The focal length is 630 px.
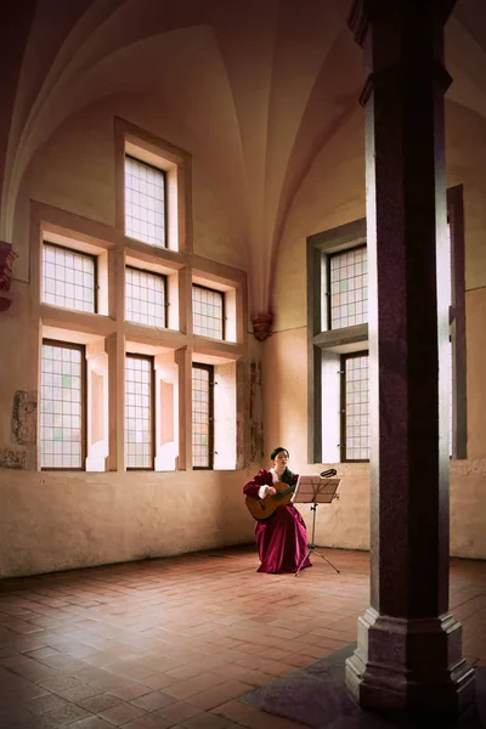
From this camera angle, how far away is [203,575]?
736 centimetres

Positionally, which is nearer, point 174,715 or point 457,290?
point 174,715

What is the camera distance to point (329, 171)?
1015 cm

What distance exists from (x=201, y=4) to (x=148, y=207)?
9.69ft

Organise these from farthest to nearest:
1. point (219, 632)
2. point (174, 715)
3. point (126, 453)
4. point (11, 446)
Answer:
point (126, 453) → point (11, 446) → point (219, 632) → point (174, 715)

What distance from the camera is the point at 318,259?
10305 millimetres

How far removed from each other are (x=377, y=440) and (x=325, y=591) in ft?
11.2

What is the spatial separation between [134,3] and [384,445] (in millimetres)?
6397

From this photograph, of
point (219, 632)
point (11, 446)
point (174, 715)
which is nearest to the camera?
point (174, 715)

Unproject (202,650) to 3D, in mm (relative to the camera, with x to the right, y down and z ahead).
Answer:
(-283, 1986, 4367)

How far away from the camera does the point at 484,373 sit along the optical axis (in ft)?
26.7

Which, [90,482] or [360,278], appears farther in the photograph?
[360,278]

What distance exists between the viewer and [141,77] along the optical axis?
29.1 ft

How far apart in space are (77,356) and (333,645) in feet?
18.7

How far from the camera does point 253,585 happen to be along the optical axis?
6.74 m

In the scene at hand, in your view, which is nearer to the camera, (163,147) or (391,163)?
(391,163)

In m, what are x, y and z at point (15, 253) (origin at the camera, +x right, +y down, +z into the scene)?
(-2.66, -1.30, 7.34)

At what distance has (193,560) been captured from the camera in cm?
855

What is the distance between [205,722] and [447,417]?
2.04 metres

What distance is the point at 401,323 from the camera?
346cm

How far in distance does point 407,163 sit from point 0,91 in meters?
5.20

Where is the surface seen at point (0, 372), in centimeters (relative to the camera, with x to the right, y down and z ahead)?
(-284, 9, 738)

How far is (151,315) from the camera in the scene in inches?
380
